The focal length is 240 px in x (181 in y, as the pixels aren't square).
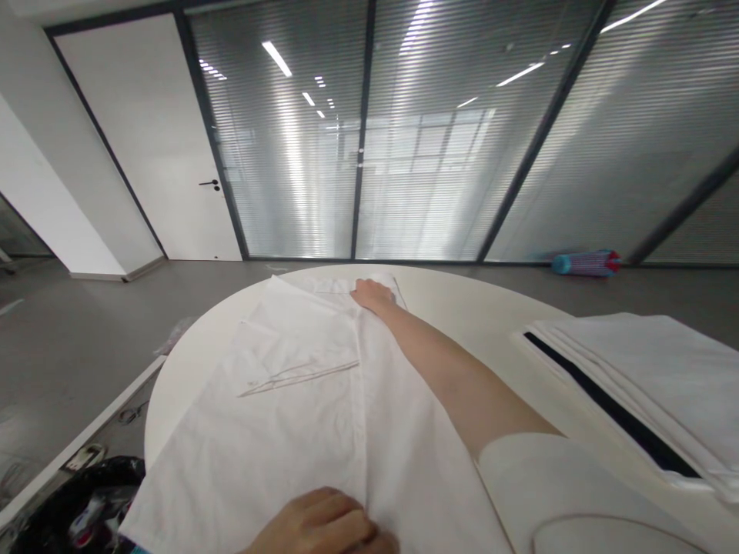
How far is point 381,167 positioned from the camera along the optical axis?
605.3 centimetres

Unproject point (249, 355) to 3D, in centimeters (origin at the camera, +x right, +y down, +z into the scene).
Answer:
(-21.3, 19.0, 39.9)

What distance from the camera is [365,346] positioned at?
44.2 centimetres

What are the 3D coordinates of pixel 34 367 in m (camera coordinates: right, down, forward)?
(-1.805, 0.670, 0.880)

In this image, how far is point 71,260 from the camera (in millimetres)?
1718

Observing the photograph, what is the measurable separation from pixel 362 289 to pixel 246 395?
0.356m

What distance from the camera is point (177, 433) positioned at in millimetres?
266

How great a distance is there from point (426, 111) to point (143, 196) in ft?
22.305

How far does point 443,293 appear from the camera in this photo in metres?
0.663

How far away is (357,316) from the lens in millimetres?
523

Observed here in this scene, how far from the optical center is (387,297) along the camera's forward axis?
56.5 centimetres

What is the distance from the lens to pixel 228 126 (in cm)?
159.9

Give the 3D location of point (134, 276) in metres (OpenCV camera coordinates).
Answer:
(-2.268, -0.005, 1.859)

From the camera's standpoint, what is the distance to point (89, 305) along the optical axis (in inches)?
57.54
